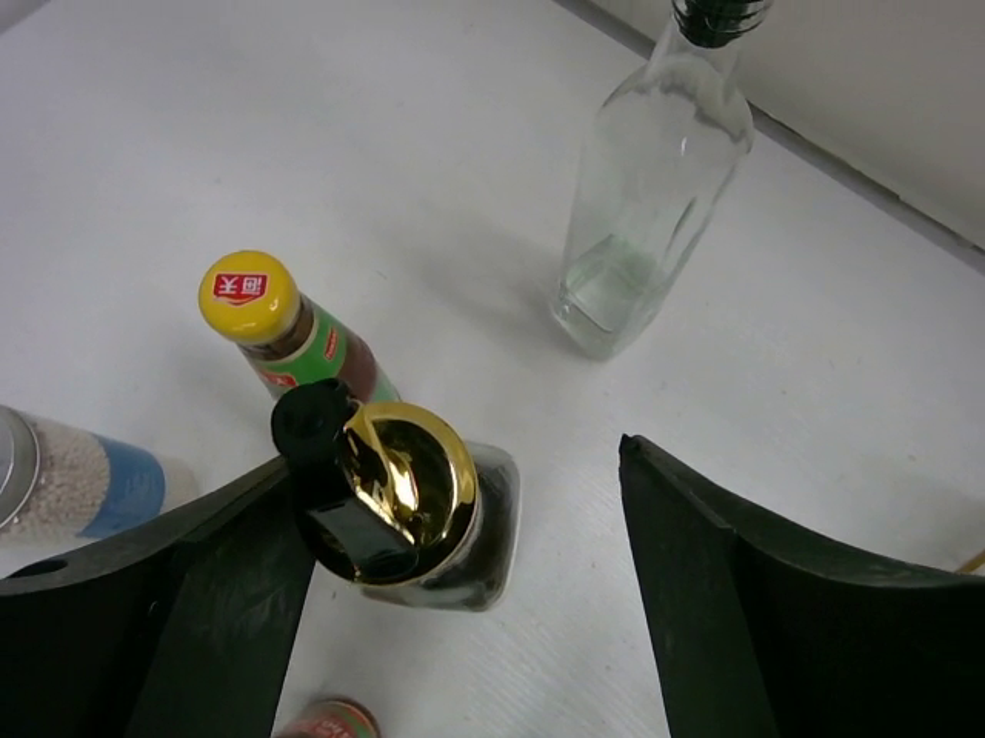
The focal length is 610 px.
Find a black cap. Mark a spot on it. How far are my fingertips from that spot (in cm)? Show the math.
Where the fingertips would meet: at (474, 452), depth ≈ 14.9 cm
Black cap: at (710, 23), depth ≈ 17.7 cm
Forward = object depth - fingertip depth = 17.7 - 14.9 = 2.8 cm
Right of the fingertips ≈ 6.9 cm
Down from the fingertips ≈ -12.2 cm
Total distance = sqrt(forward^2 + right^2 + down^2) = sqrt(2.8^2 + 6.9^2 + (-12.2)^2) = 14.3 cm
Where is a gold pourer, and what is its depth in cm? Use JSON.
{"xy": [385, 477], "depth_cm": 9.4}
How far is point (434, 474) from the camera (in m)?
0.115
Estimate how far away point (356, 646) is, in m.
0.351
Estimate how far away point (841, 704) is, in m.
0.060
